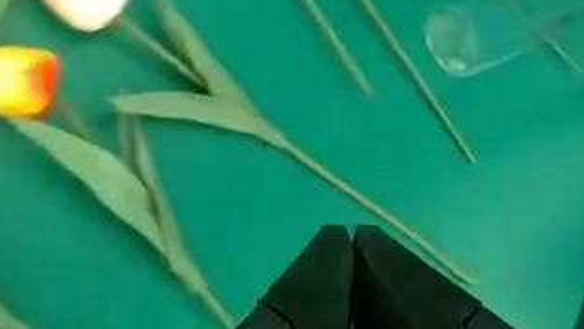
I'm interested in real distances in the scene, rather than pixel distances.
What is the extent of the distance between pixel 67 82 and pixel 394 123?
218 millimetres

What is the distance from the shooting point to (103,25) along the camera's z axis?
11.71 inches

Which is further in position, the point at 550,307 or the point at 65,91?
the point at 550,307

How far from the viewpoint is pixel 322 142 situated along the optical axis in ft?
1.25

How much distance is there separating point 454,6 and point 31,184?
0.31m

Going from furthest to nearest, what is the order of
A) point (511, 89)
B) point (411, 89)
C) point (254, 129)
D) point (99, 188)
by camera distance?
point (511, 89), point (411, 89), point (254, 129), point (99, 188)

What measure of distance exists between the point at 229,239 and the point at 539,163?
292 millimetres

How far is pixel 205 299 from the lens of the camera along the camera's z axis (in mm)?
317

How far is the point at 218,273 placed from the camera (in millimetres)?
328

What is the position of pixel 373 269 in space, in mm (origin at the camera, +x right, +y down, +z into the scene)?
(11, 15, 87)

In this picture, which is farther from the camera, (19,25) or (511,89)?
(511,89)

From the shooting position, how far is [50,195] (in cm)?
28.7

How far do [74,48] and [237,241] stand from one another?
0.13 metres

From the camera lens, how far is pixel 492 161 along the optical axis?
47.0 cm

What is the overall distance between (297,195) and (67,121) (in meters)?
0.14

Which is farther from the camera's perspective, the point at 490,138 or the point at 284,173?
the point at 490,138

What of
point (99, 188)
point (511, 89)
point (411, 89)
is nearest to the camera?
point (99, 188)

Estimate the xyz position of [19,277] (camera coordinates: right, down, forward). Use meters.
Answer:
(-0.124, 0.051, 0.275)

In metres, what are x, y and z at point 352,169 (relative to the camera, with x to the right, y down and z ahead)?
(0.038, 0.003, 0.392)

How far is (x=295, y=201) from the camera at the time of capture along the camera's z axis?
363 millimetres

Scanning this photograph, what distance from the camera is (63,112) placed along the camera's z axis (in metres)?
0.29

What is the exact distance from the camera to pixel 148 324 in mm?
305

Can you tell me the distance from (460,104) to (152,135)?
247mm
